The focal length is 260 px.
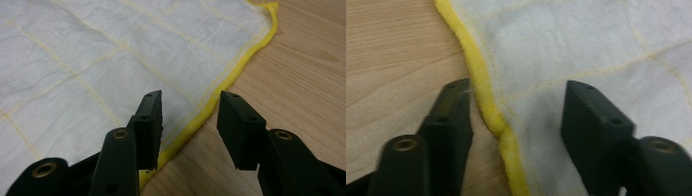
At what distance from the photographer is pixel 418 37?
12.6 centimetres

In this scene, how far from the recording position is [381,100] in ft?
0.356

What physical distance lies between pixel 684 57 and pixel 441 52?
0.123 meters

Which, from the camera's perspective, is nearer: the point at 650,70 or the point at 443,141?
the point at 443,141

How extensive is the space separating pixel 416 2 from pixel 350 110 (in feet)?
0.218

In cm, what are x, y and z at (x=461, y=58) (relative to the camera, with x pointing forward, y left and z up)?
(12.3, 2.8, 1.9)

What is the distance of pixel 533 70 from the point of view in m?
0.126

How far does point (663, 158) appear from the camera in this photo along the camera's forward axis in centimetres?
6.6

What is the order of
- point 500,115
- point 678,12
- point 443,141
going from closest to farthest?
point 443,141, point 500,115, point 678,12

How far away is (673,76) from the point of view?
0.135 meters

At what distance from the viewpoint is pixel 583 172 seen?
83 millimetres

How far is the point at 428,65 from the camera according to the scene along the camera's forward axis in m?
0.119

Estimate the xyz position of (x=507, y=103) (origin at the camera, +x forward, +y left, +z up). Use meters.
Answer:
(0.100, 0.005, -0.002)

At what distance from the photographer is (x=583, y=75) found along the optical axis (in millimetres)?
128

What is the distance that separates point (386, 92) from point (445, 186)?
2.36 inches

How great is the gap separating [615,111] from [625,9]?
97 mm

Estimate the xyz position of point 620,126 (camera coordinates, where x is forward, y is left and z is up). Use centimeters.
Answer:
(7.2, -2.6, -0.8)

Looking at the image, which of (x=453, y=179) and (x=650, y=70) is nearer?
(x=453, y=179)

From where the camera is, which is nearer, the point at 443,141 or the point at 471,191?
the point at 443,141

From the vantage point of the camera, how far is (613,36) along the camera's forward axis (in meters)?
0.142

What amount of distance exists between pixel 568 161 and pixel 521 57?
0.186ft

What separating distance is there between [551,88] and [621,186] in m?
0.046

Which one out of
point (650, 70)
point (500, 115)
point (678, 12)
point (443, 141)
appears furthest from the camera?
point (678, 12)
